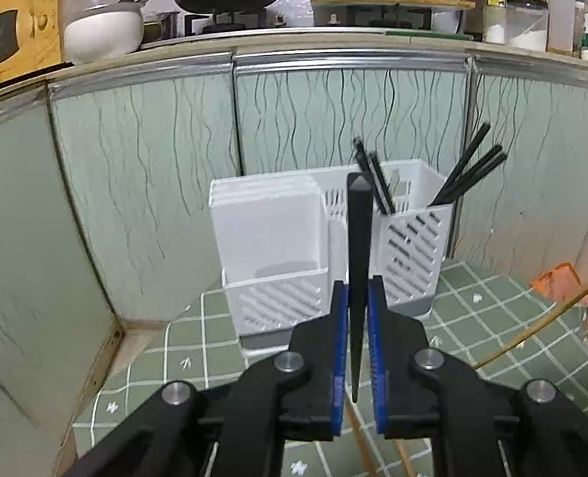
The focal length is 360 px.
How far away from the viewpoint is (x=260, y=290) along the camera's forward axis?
1.150 ft

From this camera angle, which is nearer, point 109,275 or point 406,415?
point 406,415

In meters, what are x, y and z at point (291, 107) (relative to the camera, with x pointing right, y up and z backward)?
(-0.009, 0.242, -0.635)

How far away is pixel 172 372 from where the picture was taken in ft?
1.25

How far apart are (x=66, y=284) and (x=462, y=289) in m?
0.84

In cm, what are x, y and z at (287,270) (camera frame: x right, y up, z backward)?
(-0.7, -3.2, -36.4)

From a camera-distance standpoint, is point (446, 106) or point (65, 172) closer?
point (446, 106)

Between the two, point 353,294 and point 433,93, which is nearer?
point 353,294

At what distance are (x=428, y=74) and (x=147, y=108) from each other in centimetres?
55.0

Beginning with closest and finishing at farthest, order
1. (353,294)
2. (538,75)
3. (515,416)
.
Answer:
(515,416) < (353,294) < (538,75)

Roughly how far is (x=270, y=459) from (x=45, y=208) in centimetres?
83.7

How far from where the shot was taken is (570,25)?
53.1cm

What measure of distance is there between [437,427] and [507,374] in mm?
359

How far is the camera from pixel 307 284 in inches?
14.09

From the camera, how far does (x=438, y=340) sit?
1.294ft

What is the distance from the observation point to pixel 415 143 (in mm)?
657

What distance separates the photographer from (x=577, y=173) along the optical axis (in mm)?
652

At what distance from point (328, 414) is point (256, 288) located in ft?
0.92

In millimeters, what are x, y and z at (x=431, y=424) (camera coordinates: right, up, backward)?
(27, -40, -65)

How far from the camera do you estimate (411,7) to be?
741 millimetres

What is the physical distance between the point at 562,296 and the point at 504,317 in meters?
0.47

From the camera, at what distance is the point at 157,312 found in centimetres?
94.1

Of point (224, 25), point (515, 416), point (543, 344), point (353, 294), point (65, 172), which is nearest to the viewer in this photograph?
point (515, 416)
